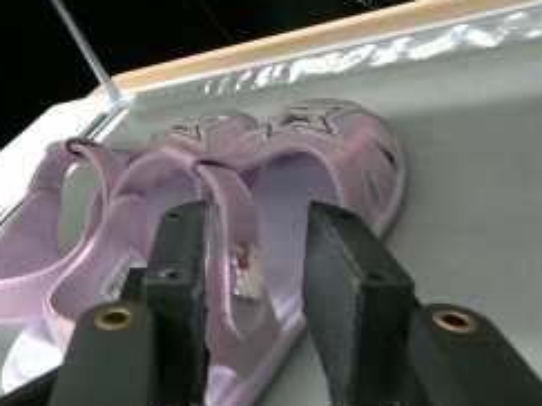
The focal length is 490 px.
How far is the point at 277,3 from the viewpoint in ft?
5.295

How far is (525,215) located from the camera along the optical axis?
0.574 feet

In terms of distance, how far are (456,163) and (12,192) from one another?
13.63 inches

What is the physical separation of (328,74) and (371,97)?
0.157 ft

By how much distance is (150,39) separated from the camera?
146.0 cm

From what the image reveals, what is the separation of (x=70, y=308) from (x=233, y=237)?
0.217ft

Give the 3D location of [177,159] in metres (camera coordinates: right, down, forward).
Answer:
(-0.031, -0.014, 0.159)

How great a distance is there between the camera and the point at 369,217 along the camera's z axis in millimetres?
183

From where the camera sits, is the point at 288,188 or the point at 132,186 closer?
the point at 132,186

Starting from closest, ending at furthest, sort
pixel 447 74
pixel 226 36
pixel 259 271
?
1. pixel 259 271
2. pixel 447 74
3. pixel 226 36

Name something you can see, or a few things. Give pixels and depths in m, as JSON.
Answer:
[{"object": "ankle strap", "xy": [228, 219], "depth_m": 0.136}]

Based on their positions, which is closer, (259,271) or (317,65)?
(259,271)

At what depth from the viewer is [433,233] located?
0.184 meters

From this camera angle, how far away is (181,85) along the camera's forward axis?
38.8cm

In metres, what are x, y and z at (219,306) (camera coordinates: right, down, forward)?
(-0.014, 0.028, 0.129)

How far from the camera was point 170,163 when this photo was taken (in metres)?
0.164

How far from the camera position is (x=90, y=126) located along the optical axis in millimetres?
410

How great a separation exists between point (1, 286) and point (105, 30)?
1.347 meters
